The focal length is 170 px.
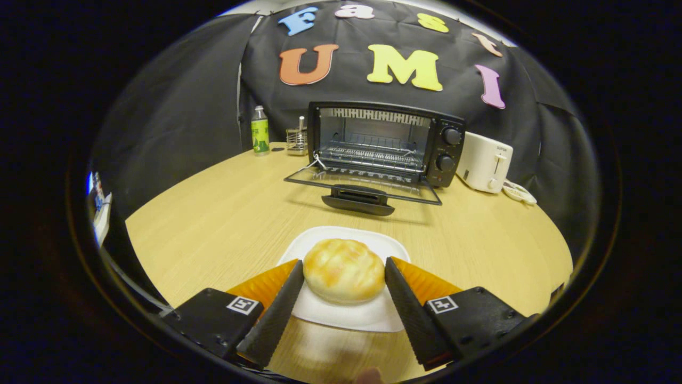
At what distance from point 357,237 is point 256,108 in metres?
0.556

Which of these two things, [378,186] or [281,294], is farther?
[378,186]

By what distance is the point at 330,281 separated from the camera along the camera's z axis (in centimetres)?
11.8

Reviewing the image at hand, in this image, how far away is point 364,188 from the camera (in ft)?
0.849

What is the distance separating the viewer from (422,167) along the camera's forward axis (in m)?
0.342

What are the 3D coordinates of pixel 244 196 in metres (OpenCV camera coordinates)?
(-0.192, -0.006, 0.296)

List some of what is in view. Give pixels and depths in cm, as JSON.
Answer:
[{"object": "white plate", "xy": [351, 317], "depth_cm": 11.9}, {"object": "bun", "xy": [343, 269], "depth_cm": 12.3}]

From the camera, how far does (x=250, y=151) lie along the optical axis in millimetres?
592

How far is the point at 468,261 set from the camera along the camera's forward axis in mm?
182

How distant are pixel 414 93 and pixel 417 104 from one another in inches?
2.36

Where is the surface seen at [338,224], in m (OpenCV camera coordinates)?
(-0.010, 0.042, 0.247)

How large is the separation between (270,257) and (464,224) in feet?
1.013

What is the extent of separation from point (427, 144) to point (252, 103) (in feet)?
2.959

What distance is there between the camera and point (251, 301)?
6.6cm

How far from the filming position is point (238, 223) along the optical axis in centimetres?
22.8

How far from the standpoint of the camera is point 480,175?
0.343 metres

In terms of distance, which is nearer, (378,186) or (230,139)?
(378,186)

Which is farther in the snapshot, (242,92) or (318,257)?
(242,92)
